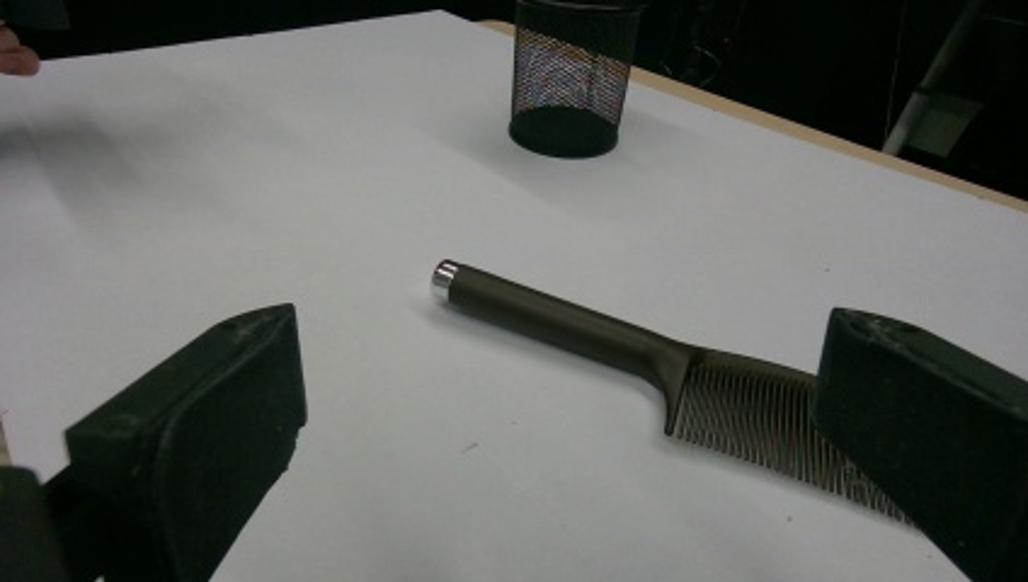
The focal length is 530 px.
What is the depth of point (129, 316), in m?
0.230
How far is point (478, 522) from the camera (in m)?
0.170
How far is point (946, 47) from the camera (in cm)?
126.3
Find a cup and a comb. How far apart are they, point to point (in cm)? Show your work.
Cup: pixel (575, 35), depth ≈ 32.1 cm
Comb: pixel (738, 396), depth ≈ 19.9 cm
Offset across the image ≈ 20.2 cm
Depth offset = 32.1 − 19.9 = 12.2 cm
Straight-line distance = √(offset across the image² + depth offset²) = √(20.2² + 12.2²) = 23.6 cm
